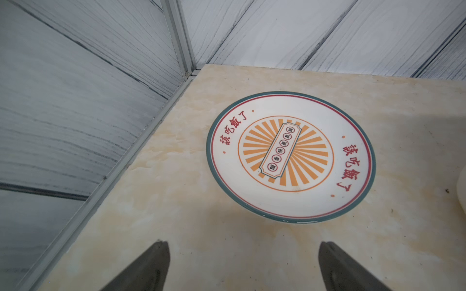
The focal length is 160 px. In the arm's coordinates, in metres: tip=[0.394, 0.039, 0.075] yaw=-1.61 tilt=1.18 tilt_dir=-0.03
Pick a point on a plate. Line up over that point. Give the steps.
Plate: pixel (292, 158)
Where the gripper would land: (239, 263)
Gap right in the picture ≈ 0.064 m
Gap up in the picture ≈ 0.100 m
Picture right, in the arm's axes = (cos(yaw), sin(yaw)) = (cos(-1.61), sin(-1.61)) = (-0.039, -0.999)
Picture up, in the arm's axes = (-sin(yaw), cos(yaw)) = (0.999, -0.039)
Move = gap right × picture right + gap up × picture up = 0.064 × (-0.039, -0.999) + 0.100 × (0.999, -0.039) = (0.097, -0.068) m
New position = tip + move = (0.394, 0.039) + (0.097, -0.068) = (0.491, -0.029) m
Length of the move = √(0.097² + (-0.068)²) = 0.118 m
Lined up already (within 0.02 m)? 0.118 ≥ 0.02, so no
